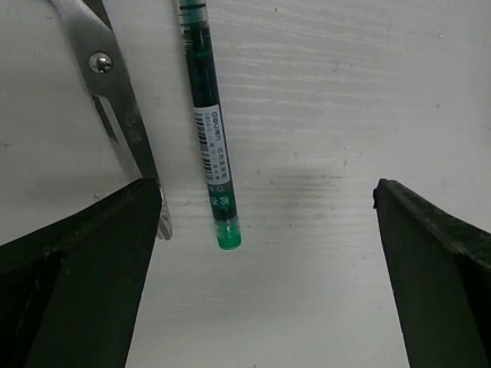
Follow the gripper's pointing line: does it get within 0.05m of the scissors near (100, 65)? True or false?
false
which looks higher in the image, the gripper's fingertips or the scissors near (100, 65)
the scissors near (100, 65)
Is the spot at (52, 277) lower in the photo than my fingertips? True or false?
true
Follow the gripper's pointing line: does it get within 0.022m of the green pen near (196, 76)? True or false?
false
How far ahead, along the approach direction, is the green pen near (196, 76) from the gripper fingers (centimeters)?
2.9cm
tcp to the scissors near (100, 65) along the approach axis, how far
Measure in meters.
0.028m
